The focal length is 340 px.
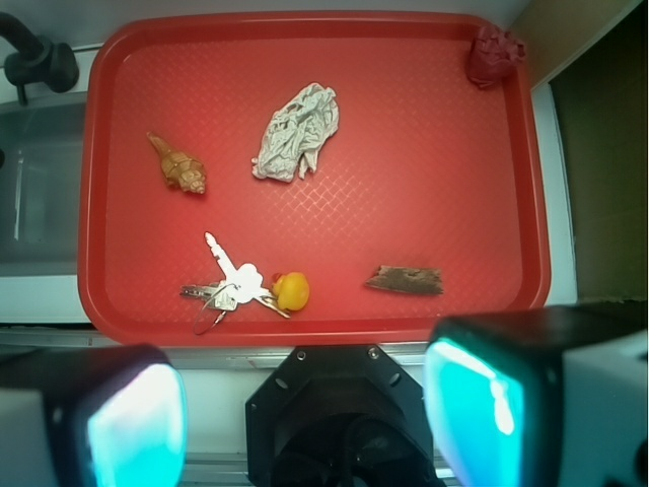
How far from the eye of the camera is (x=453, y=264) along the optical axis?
29.2cm

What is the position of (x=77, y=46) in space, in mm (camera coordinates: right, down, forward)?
(-238, -208, 317)

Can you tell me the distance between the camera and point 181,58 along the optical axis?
310 mm

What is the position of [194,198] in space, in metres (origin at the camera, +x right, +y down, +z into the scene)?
(-0.102, -0.045, 0.296)

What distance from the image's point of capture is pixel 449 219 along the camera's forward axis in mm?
296

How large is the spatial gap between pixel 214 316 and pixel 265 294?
4.6 centimetres

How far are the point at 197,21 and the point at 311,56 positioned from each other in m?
0.113

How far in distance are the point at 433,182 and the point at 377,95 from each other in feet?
0.314

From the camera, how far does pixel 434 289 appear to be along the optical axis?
285mm

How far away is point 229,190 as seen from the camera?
297 mm

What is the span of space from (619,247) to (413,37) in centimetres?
26.8

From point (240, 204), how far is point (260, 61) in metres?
0.139

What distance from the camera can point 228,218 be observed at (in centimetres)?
29.4

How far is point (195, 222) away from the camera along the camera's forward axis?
29.4cm

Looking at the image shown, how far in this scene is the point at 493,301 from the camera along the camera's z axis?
11.36 inches

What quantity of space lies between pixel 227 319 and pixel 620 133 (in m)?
0.370

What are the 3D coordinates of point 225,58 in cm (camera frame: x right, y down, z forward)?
(-7.9, -18.1, 31.0)

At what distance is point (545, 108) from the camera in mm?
319
